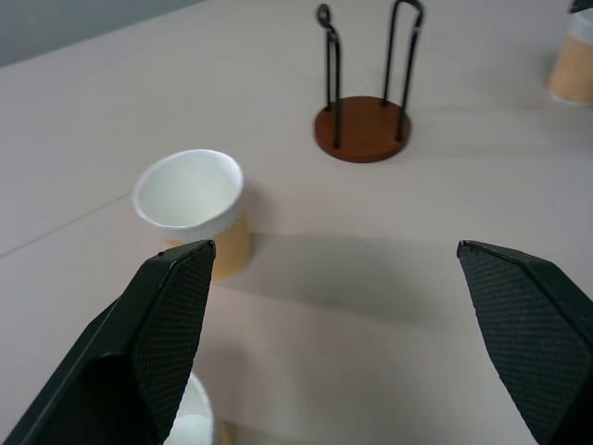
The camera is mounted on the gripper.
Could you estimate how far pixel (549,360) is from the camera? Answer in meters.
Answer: 0.067 m
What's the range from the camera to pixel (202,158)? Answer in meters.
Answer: 0.271 m
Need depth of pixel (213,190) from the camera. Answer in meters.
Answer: 0.278 m
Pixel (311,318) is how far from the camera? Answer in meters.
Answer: 0.278 m
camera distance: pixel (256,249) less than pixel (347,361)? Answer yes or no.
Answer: no
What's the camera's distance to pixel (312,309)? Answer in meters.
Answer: 0.283 m
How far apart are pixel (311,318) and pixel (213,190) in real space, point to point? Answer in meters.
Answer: 0.123 m
